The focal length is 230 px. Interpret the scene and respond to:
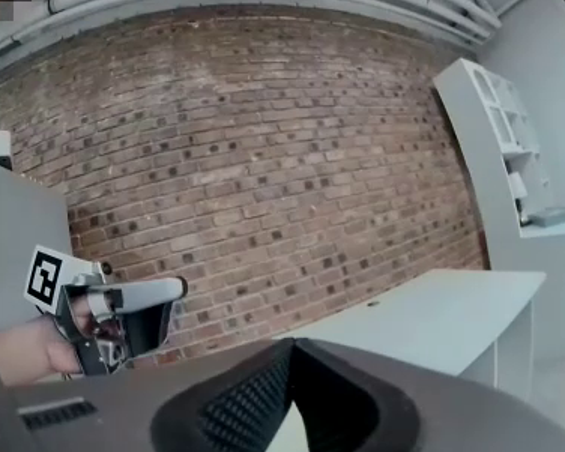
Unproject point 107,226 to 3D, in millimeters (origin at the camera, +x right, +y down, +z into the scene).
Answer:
(-699, 0, 788)

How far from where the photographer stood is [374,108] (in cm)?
112.9

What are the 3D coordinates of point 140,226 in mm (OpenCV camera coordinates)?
(-558, 0, 818)

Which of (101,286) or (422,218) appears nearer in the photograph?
(101,286)

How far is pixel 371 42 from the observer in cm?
121.4

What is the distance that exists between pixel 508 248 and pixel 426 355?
117.8cm

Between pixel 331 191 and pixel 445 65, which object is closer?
pixel 331 191

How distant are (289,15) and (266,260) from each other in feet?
4.756

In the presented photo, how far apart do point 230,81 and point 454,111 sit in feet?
4.530

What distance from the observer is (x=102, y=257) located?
30.39 inches

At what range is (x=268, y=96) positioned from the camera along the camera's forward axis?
0.990m

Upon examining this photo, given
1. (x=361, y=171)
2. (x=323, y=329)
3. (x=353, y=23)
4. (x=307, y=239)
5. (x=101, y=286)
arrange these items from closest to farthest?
(x=101, y=286) < (x=323, y=329) < (x=307, y=239) < (x=361, y=171) < (x=353, y=23)

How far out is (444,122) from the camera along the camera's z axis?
1271mm

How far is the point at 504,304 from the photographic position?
0.504 m

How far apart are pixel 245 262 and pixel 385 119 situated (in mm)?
1072

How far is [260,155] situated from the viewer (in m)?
0.951

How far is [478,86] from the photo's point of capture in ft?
3.198

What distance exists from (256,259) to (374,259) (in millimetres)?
559

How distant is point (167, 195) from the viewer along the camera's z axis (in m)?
0.852

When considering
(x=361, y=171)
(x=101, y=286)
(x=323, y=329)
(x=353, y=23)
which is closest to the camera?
(x=101, y=286)

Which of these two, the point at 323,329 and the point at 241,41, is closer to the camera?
the point at 323,329

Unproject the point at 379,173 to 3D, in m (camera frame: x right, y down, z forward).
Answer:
(0.494, -0.271, 1.080)

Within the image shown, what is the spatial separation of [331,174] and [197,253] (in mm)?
672
